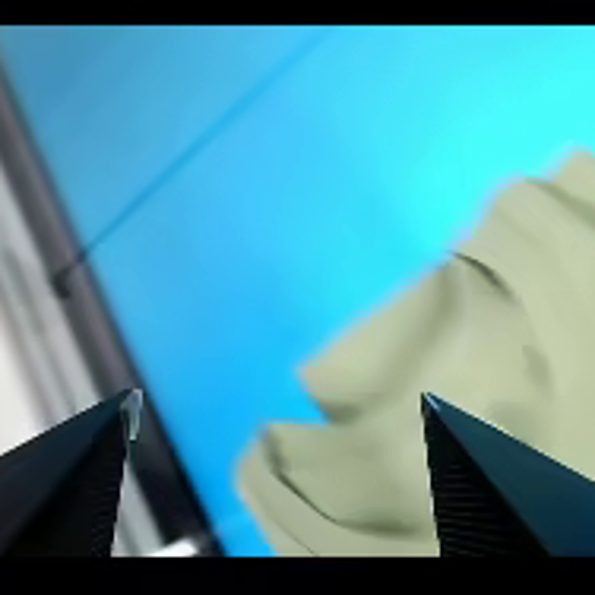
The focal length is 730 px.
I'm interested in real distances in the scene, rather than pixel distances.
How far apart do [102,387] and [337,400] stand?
0.173 meters

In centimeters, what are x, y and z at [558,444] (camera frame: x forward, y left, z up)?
(33.8, -12.1, -6.8)

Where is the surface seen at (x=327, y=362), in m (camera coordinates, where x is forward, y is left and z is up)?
(0.399, -0.017, -0.036)

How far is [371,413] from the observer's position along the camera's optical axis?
38.2 centimetres

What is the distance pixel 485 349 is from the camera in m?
0.359

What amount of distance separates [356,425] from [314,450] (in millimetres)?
28

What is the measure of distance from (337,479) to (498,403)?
9.5 cm

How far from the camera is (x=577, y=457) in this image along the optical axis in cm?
33.3

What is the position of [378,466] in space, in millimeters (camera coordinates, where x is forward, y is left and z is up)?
(373, -42, -88)

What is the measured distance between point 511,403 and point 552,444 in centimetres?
2.6

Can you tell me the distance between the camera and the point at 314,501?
0.388 m

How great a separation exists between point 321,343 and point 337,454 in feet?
0.205

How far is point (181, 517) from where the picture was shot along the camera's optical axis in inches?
17.01

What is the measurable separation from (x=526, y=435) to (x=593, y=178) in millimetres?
126

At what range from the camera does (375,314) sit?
1.291ft

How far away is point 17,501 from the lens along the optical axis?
0.061 meters

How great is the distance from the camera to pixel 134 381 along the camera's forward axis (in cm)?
46.7

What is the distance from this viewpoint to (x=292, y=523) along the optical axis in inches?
15.41
